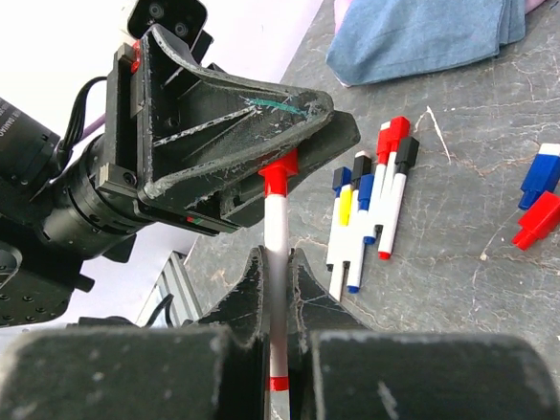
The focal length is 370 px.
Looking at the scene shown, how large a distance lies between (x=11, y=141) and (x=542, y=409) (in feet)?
0.79

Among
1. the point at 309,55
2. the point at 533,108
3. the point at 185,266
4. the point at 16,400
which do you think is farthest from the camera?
the point at 185,266

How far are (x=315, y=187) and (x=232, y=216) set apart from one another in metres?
0.24

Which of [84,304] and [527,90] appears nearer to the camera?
[527,90]

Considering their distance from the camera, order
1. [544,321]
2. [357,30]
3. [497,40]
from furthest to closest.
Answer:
[357,30] > [497,40] > [544,321]

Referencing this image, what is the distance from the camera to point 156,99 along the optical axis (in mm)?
176

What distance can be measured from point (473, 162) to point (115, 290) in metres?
0.64

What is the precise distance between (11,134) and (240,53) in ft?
1.61

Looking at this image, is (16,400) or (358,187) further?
(358,187)

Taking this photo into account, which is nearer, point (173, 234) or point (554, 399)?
point (554, 399)

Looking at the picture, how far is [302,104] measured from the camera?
13.8 centimetres

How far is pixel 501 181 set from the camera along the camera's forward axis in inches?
9.41

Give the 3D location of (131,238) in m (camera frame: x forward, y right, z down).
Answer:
(0.269, -0.106, 0.021)

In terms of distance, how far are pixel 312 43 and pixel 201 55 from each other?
0.36 m

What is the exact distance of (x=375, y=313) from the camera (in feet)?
0.91

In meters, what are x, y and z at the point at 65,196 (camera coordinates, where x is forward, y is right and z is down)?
(0.213, -0.122, -0.008)

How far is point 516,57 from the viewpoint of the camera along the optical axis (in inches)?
10.50

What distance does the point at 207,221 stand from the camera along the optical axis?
181 mm

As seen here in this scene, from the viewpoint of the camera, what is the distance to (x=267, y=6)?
0.62 metres

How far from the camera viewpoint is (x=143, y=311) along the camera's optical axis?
28.07 inches

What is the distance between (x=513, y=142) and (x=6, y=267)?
1.102 ft

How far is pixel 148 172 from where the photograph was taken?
15.6 centimetres

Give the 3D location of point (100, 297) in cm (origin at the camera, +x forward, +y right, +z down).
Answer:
(68.1, -32.9, 16.0)
